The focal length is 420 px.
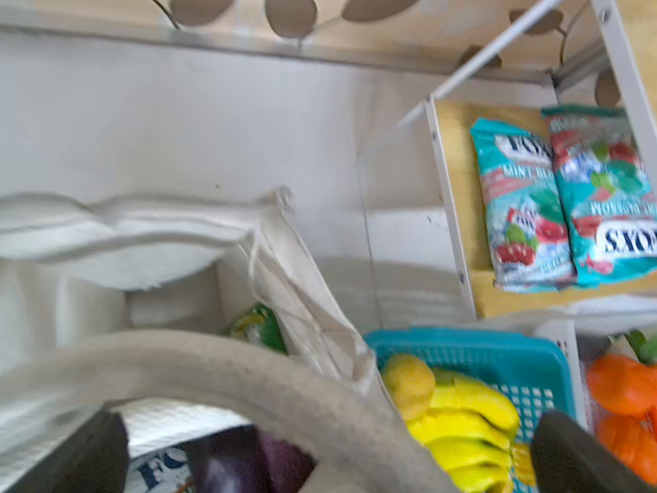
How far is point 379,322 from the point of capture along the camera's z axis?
0.513 metres

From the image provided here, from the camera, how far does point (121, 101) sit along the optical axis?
17.71 inches

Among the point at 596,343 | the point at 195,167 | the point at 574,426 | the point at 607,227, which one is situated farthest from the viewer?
the point at 596,343

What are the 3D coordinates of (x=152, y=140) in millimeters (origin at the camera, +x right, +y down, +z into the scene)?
(-195, -111, 454)

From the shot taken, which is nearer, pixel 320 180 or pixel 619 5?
pixel 619 5

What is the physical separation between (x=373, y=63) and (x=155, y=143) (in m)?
0.327

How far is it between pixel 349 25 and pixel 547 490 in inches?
22.04

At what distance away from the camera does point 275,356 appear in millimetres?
96

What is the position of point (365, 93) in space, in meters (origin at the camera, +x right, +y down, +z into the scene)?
(0.053, -0.204, 0.569)

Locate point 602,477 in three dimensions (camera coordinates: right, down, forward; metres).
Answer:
(0.048, 0.037, 0.076)

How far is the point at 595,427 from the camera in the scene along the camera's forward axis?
0.562 metres

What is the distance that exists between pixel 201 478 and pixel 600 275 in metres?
0.364

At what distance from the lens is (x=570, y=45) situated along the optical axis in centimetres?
66.6

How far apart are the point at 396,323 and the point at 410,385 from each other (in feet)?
0.403

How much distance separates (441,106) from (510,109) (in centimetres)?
7.9

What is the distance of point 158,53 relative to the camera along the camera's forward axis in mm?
474

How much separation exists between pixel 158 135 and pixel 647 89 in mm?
439

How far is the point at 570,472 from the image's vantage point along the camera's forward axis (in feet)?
0.276

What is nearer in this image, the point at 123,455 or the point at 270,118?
the point at 123,455

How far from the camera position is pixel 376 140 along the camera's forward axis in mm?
550

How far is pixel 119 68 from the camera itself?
17.93 inches

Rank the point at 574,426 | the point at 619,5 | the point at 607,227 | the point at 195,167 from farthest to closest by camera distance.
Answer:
1. the point at 195,167
2. the point at 607,227
3. the point at 619,5
4. the point at 574,426

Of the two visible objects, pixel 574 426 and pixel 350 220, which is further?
pixel 350 220
